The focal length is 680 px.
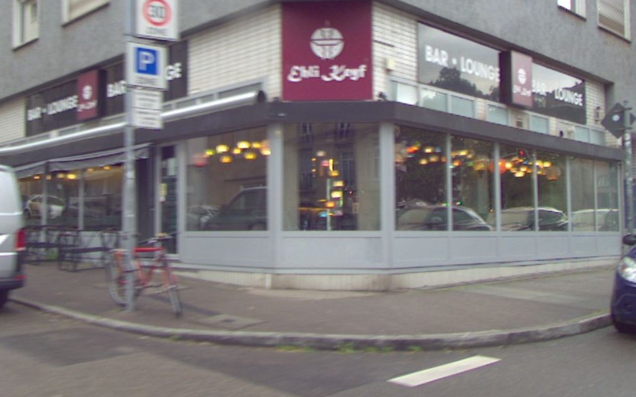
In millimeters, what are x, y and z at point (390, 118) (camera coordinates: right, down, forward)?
(1040, -1150, 10435)

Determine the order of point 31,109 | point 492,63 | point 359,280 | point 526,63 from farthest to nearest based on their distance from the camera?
point 31,109 → point 526,63 → point 492,63 → point 359,280

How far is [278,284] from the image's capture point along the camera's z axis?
33.5ft

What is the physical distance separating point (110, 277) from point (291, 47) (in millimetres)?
4387

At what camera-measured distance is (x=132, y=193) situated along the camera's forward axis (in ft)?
42.7

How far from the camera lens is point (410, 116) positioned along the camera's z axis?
413 inches

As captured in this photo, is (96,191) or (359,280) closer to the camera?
(359,280)

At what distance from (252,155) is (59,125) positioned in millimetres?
7082

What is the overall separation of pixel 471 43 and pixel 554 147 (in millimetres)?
3101

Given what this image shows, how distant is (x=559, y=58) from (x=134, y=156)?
916cm

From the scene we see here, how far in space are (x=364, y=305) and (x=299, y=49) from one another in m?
4.05

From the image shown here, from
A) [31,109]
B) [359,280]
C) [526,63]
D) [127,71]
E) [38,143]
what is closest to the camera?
[127,71]

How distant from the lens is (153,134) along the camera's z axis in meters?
12.1

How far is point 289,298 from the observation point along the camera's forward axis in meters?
9.14

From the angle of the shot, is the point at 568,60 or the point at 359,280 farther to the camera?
the point at 568,60

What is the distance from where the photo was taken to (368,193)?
10.5m

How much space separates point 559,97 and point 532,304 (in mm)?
7289

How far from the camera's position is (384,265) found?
33.9ft

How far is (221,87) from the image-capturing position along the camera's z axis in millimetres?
11560

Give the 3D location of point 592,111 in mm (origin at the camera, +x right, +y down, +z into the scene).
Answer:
(6209, -1936, 16789)

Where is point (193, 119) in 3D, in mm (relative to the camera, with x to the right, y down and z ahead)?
(-2085, -1272, 11308)

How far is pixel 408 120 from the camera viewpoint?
10.8 metres

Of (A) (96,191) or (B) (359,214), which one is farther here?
(A) (96,191)
